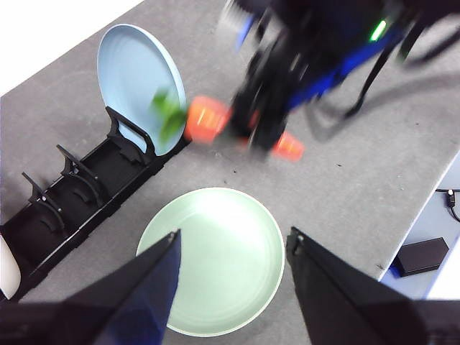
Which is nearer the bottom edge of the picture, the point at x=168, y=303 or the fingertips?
the point at x=168, y=303
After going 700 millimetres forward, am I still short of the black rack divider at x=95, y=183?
no
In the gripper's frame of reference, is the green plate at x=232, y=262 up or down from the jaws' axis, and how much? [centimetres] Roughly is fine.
20 centimetres down
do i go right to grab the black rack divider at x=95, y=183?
no
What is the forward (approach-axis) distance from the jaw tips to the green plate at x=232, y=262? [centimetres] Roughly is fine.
roughly 26 centimetres
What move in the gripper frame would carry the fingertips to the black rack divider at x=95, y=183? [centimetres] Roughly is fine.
22 centimetres left, 12 centimetres down, 36 centimetres forward
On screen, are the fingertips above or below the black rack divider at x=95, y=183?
below
